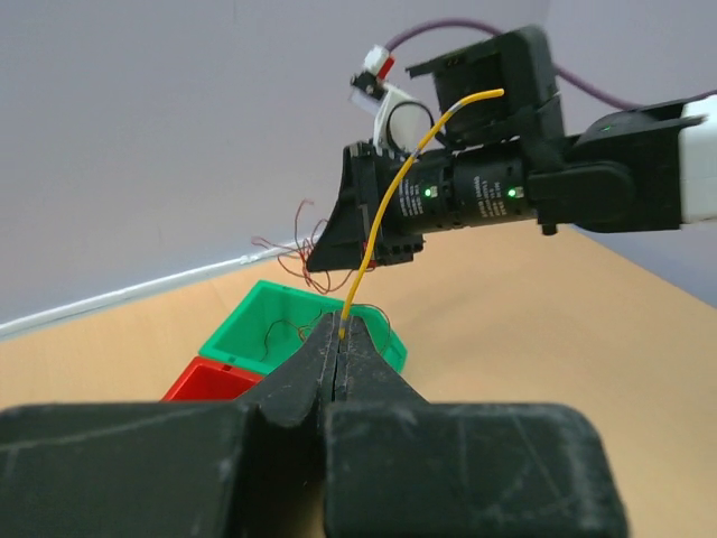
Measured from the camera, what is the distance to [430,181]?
309 mm

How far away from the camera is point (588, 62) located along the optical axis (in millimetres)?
693

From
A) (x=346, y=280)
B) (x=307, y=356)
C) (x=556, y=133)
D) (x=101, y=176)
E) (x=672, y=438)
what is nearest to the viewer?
(x=307, y=356)

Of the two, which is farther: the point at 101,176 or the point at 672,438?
the point at 101,176

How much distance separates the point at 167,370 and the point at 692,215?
48.8 centimetres

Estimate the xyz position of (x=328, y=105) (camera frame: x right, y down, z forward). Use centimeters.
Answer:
(-4.6, -23.6, 60.9)

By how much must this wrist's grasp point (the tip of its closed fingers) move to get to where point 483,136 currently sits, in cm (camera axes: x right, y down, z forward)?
(8.3, -10.5, 12.9)

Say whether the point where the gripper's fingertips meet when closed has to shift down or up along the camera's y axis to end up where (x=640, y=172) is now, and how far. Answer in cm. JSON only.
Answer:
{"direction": "up", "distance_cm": 7.1}

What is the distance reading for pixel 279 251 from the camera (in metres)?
0.685

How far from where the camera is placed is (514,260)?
692mm

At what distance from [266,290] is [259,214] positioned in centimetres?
19.4

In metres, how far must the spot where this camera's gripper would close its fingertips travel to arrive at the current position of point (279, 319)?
0.380

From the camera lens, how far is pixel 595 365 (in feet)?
1.723

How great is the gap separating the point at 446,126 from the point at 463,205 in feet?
0.176

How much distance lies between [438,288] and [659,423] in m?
0.299

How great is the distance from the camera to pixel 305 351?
10.8 centimetres

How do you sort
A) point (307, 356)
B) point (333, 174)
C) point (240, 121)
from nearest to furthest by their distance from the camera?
point (307, 356)
point (240, 121)
point (333, 174)

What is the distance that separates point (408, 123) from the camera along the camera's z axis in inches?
13.80

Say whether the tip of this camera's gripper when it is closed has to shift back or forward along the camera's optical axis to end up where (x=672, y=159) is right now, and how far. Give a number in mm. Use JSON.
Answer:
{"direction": "forward", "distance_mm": 69}

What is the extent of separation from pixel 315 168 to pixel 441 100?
39.8cm

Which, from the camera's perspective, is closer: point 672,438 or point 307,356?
point 307,356

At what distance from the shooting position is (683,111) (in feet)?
0.737

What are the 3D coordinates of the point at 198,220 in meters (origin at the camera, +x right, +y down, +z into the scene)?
(-0.223, -0.076, 0.600)

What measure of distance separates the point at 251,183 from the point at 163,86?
0.543ft

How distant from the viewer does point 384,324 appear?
1.551 feet

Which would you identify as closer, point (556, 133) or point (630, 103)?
point (556, 133)

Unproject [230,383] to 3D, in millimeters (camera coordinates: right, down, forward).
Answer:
(-120, 99, 399)
